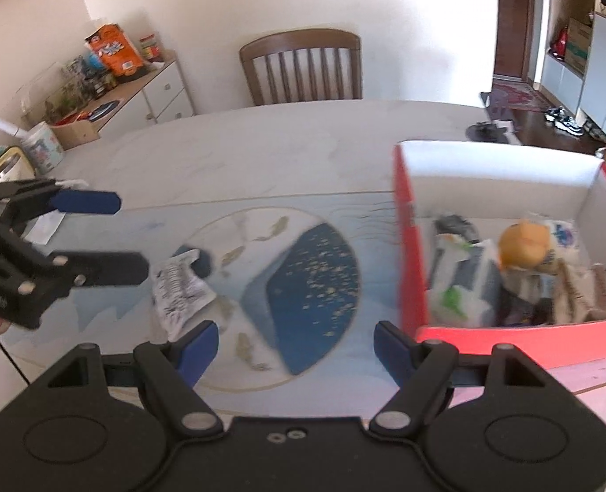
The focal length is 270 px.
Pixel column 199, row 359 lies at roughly 10 cm from the camera.
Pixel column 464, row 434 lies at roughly 4 cm from the camera.
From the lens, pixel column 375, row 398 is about 20 cm away.
